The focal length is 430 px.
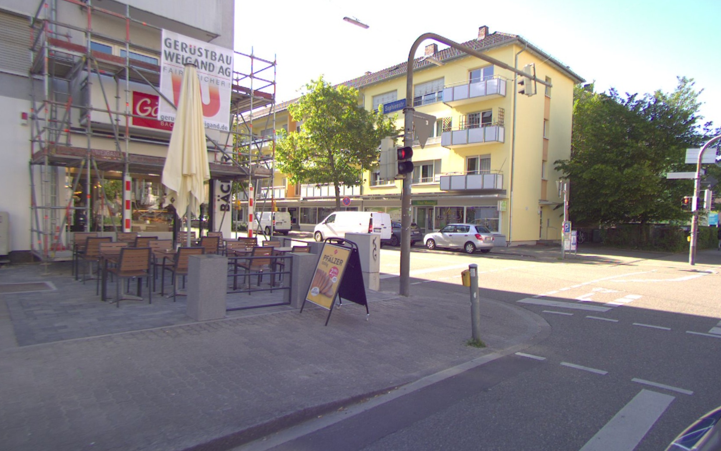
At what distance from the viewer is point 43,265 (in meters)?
9.26

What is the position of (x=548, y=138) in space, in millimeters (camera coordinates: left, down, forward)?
(-12892, -5713, 30117)

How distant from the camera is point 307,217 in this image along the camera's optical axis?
4179 cm

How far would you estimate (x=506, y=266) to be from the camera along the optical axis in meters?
14.9

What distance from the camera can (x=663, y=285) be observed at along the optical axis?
11.0 m

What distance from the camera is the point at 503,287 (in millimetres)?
10497

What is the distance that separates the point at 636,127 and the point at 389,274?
24.0 m

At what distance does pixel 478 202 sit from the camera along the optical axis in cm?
2823

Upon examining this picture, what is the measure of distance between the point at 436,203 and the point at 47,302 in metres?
26.4

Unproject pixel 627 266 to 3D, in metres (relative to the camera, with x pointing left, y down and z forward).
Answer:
(-10.34, 1.52, 17.12)

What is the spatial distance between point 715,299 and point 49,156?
14.0 m

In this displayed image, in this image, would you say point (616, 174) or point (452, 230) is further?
point (616, 174)

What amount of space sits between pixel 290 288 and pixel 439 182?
81.0 ft

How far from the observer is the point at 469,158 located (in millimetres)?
28980

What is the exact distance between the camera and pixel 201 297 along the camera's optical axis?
5539 mm

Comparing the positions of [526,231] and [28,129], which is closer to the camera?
[28,129]

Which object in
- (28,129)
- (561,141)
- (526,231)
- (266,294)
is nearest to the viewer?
(266,294)

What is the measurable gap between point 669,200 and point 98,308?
93.0 feet

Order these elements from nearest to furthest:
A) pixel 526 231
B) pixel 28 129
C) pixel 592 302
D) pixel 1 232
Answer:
pixel 592 302 → pixel 1 232 → pixel 28 129 → pixel 526 231

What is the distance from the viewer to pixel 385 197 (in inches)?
1269

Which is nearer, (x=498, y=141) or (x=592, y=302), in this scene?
(x=592, y=302)

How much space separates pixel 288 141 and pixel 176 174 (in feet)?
72.8

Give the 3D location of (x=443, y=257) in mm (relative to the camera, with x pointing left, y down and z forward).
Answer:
(-3293, 1254, 17236)
